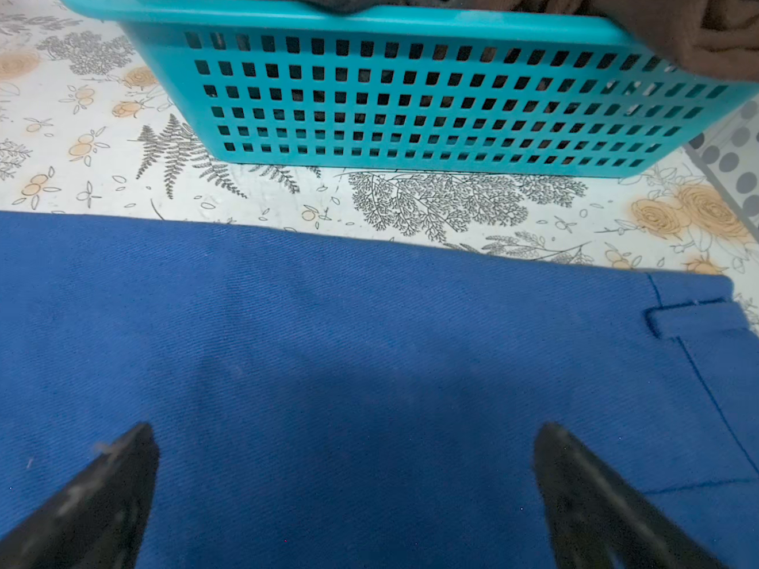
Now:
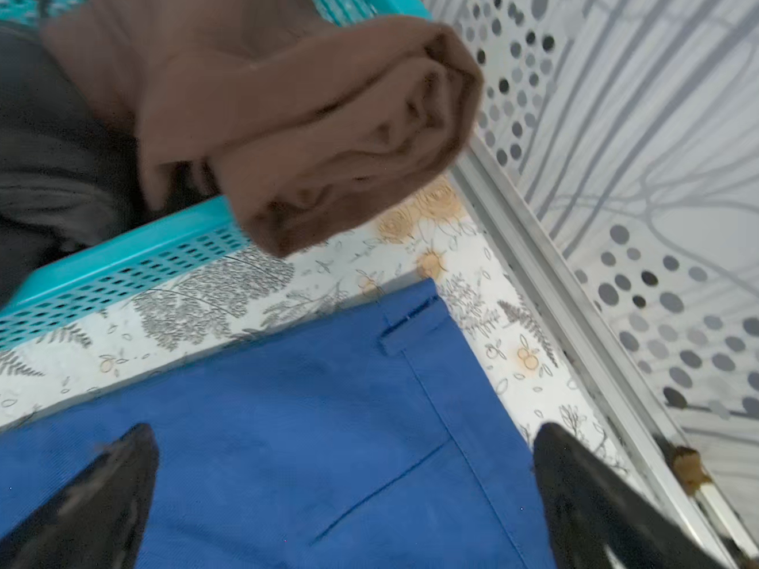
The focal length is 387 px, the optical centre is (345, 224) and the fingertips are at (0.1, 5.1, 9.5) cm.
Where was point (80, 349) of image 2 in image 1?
[286, 192]
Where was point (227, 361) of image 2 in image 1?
[447, 258]
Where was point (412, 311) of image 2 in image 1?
[699, 300]
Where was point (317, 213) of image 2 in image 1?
[741, 40]
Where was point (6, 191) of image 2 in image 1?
out of view
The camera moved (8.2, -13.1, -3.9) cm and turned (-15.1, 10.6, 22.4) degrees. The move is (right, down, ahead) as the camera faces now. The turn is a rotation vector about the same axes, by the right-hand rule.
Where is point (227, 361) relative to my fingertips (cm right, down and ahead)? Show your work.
In image 1: (447, 258)
Lens distortion: small
Without the rotation = (447, 258) rotated by (15.1, -10.6, -22.4) degrees = (361, 130)
Parallax in y = 130 − 361 = -231 px
Pixels from centre = 130 − 224 = -94 px
Depth = (focal length × move down − pixels from centre × move ahead) ÷ parallax = (387 × (-13.1) − (-94) × (-3.9)) ÷ (-231) = (-5069.7 − 366.6) ÷ (-231) = -5436.3 ÷ (-231) = 23.5 cm
Right of the camera ≈ -7.1 cm
Down from the camera ≈ 7.7 cm
Offset = (right, down, depth) − fingertips = (-7.1, 7.7, 23.5) − (0.1, 5.1, 9.5) = (-7.2, 2.6, 14.0) cm
If I closed now, would that point be between the fingertips? no
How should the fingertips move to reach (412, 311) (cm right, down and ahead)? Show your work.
In image 1: (699, 300)
Lens distortion: small
Without the rotation = (699, 300) rotated by (15.1, -10.6, -22.4) degrees = (577, 84)
Parallax in y = 84 − 311 = -227 px
Pixels from centre = 84 − 224 = -140 px
Depth = (focal length × move down − pixels from centre × move ahead) ÷ parallax = (387 × (-13.1) − (-140) × (-3.9)) ÷ (-227) = (-5069.7 − 546) ÷ (-227) = -5615.7 ÷ (-227) = 24.7 cm
Right of the camera ≈ 4.3 cm
Down from the camera ≈ 5.2 cm
Offset = (right, down, depth) − fingertips = (4.3, 5.2, 24.7) − (0.1, 5.1, 9.5) = (4.2, 0.1, 15.2) cm
If I closed now, would that point be between the fingertips? no
